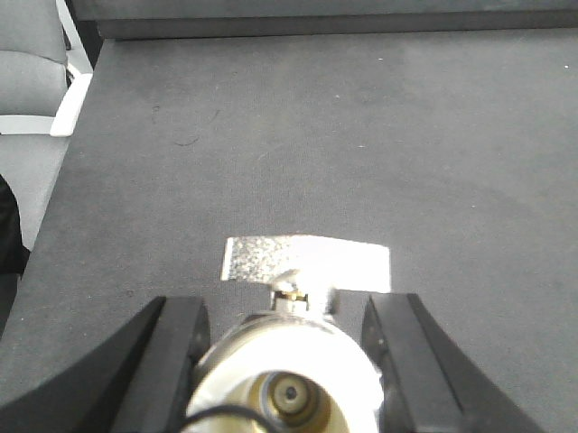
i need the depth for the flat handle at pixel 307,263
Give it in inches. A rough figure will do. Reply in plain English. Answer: The flat handle at pixel 307,263 sits about 5 inches away.
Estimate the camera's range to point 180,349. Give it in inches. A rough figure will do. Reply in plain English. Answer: Roughly 4 inches.
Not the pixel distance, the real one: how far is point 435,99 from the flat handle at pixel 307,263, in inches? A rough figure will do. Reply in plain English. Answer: Close to 27 inches.
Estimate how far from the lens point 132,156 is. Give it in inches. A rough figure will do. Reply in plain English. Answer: I'd say 26 inches.
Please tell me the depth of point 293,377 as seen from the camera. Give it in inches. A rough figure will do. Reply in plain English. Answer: Depth: 4 inches.
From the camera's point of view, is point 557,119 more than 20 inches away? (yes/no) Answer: Yes
